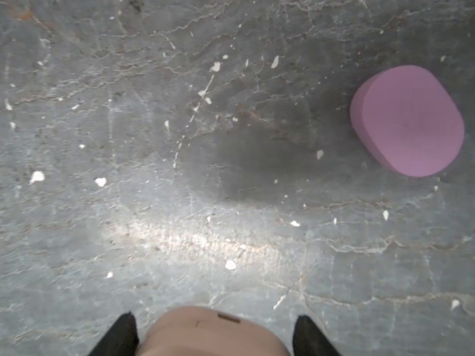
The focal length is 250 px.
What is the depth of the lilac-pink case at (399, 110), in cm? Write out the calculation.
Real size ≈ 6.1 cm
Edge pixels: (373, 76), (444, 168)
Size in pixels = √((444 - 373)² + (168 - 76)²) = 116 px
Depth = focal length × real size / size in pixels = 250 × 6.1 / 116 = 13.1 cm
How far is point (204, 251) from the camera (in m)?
0.192
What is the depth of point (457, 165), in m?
0.160
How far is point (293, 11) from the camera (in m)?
0.153
